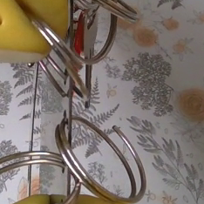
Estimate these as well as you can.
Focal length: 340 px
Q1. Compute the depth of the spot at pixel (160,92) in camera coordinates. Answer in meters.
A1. 0.397 m

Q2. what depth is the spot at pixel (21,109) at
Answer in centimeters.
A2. 38.4 cm

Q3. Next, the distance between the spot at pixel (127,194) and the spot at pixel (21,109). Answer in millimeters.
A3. 148 mm

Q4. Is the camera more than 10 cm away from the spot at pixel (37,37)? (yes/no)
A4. no

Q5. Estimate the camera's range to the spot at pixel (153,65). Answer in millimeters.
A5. 414 mm

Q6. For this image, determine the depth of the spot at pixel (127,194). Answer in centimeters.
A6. 34.2 cm

